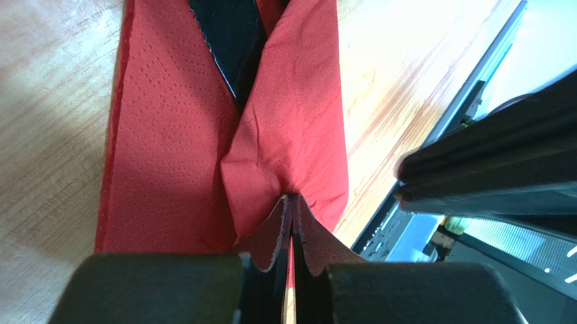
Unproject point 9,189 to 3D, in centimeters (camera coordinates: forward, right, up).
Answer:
(6.4, -6.3, -0.5)

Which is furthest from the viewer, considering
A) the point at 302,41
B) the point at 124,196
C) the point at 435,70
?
the point at 435,70

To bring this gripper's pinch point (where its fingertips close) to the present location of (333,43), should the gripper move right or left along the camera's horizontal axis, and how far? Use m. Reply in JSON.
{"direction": "right", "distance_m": 0.018}

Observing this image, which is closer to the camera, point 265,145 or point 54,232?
point 54,232

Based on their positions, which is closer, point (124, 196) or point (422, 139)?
point (124, 196)

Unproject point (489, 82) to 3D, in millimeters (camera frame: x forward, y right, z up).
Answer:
(515, 351, 147)

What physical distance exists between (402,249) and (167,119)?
0.508m

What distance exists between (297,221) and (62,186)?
6.9 centimetres

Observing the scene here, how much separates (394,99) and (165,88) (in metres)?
0.176

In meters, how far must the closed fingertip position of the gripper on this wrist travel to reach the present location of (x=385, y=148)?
0.127

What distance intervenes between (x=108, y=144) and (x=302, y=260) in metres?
0.058

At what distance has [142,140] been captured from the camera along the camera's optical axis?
0.082 metres

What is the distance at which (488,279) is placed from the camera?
0.106 ft

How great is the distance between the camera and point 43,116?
6.4 cm

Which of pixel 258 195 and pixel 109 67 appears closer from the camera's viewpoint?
pixel 109 67

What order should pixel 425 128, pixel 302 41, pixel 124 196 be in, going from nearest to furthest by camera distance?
1. pixel 124 196
2. pixel 302 41
3. pixel 425 128

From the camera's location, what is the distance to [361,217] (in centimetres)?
27.2

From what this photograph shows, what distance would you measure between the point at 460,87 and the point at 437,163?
15.31 inches

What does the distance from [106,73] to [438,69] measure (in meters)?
0.279

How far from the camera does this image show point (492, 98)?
0.597m

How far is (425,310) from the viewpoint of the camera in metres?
0.030

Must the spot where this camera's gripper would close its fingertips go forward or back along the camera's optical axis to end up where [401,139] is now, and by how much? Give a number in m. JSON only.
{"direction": "forward", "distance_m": 0.122}

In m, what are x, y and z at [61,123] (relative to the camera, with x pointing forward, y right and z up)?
(0.067, -0.053, 0.010)

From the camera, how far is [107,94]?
71 millimetres

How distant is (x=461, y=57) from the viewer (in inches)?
12.56

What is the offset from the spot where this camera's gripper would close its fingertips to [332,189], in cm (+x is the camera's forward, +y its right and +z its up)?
(2.1, 2.4, 0.4)

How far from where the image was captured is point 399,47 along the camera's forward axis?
187 millimetres
